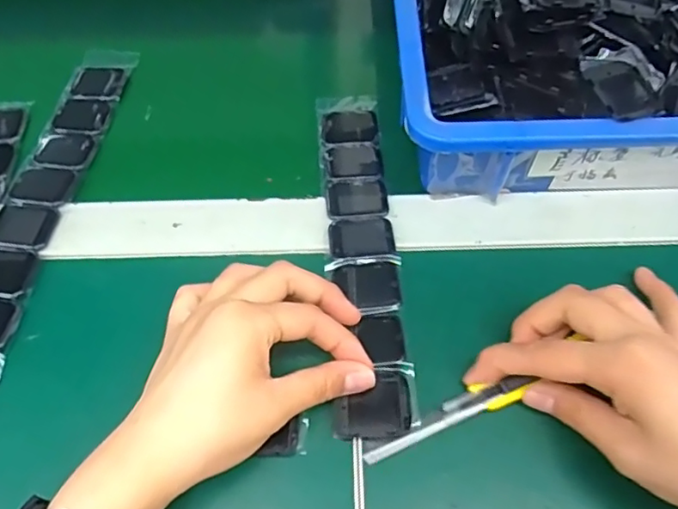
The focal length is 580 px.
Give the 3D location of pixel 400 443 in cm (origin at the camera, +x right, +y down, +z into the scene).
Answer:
(3.2, 9.7, 29.5)

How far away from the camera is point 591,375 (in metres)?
0.263

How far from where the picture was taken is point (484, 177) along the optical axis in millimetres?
362

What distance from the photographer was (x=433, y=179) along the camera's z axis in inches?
14.20

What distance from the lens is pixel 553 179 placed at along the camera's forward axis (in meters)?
0.365

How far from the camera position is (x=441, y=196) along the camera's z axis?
14.71 inches

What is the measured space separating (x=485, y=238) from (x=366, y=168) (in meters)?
0.090

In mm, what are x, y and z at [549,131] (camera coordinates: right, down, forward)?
(114, -67, 313)

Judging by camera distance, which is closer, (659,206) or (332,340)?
(332,340)

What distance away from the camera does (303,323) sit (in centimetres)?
29.2

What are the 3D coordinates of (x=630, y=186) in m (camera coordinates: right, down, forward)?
(0.185, -0.043, 0.366)

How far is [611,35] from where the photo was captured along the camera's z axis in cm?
33.5

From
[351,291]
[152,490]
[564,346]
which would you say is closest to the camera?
[152,490]

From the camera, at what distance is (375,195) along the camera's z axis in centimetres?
36.7

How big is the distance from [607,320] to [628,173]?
0.126 m

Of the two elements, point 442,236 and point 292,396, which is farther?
point 442,236

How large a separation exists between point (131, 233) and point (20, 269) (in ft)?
0.219

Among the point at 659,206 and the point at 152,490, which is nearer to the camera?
the point at 152,490

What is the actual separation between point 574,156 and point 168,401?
0.264m

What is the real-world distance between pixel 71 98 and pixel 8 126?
48 millimetres

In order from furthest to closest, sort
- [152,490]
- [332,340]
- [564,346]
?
[332,340] > [564,346] > [152,490]

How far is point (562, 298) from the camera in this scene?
0.977ft
